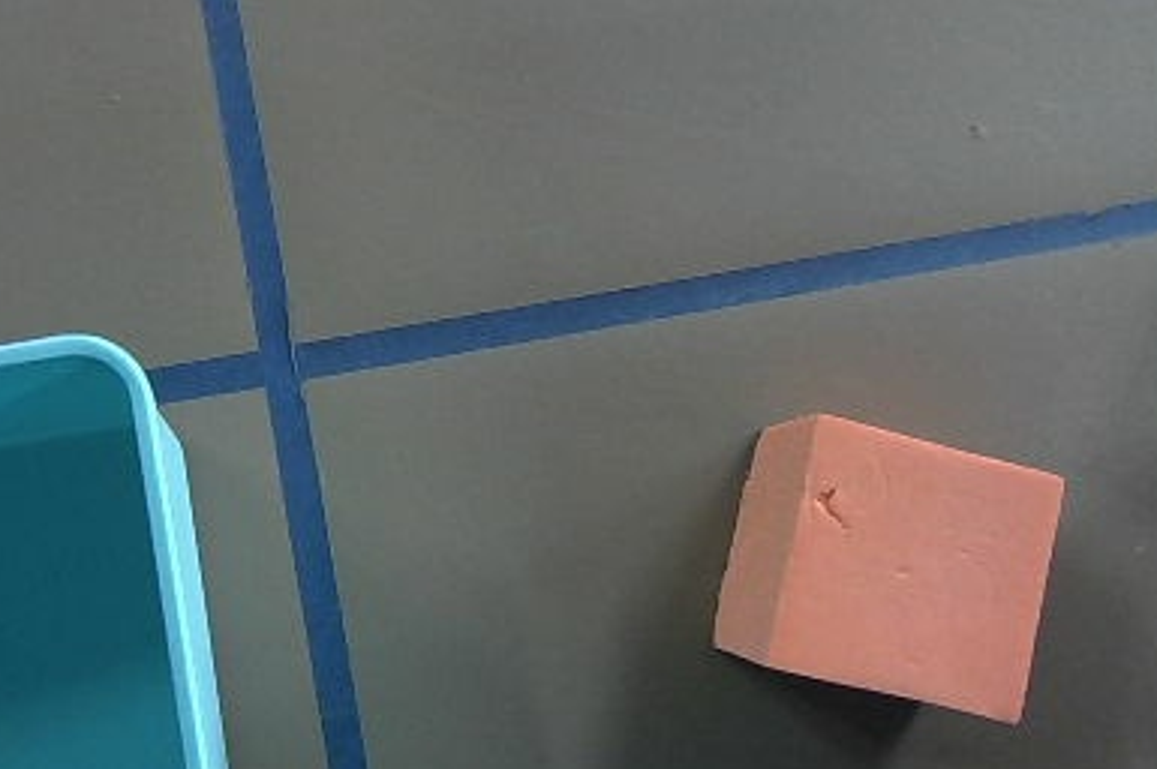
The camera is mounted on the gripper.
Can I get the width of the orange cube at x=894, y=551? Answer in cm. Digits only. 7.6
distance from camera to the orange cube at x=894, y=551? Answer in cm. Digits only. 32.9
